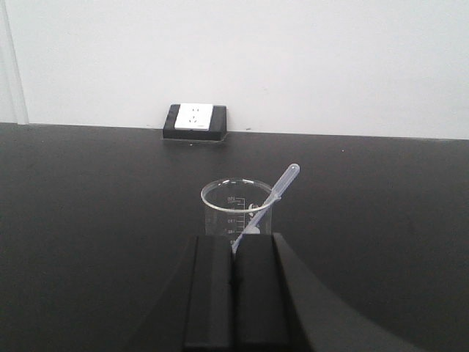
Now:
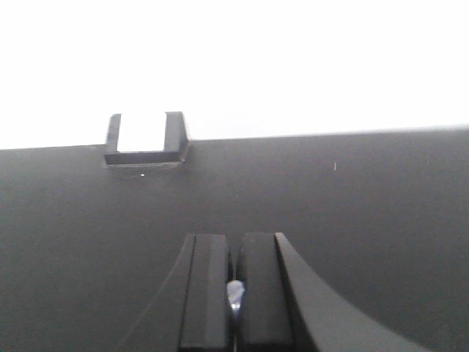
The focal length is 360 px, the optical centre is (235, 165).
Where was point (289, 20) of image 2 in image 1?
[314, 41]
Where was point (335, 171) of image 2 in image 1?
[342, 152]
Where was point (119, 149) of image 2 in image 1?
[174, 127]
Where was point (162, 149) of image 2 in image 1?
[207, 129]
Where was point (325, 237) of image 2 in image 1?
[328, 179]
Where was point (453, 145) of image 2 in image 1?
[442, 146]
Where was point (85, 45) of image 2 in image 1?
[162, 49]
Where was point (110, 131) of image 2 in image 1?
[169, 114]
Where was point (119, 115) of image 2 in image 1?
[178, 105]
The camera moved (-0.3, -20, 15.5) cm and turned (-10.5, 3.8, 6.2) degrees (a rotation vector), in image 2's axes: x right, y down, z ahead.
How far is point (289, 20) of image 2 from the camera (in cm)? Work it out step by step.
In image 1: (314, 41)
Lens distortion: small
Without the rotation = (314, 41) rotated by (10.5, -3.8, -6.2) degrees = (277, -44)
Disparity in y = -44 - 20 = -64 px
Pixels from centre = -44 - 165 = -209 px
Depth = (focal length · move down - pixels from centre · move ahead) / disparity = (360 · (-20) - (-209) · 15.5) / (-64) = (-7200 - (-3239.5)) / (-64) = -3960.5 / (-64) = 61.9 cm
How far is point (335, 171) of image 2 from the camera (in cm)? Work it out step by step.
In image 1: (342, 152)
Lens distortion: small
Without the rotation = (342, 152) rotated by (10.5, -3.8, -6.2) degrees = (313, 75)
Disparity in y = 75 - 171 = -96 px
Pixels from centre = 75 - 165 = -90 px
Depth = (focal length · move down - pixels from centre · move ahead) / disparity = (360 · (-20) - (-90) · 15.5) / (-96) = (-7200 - (-1395)) / (-96) = -5805 / (-96) = 60.5 cm
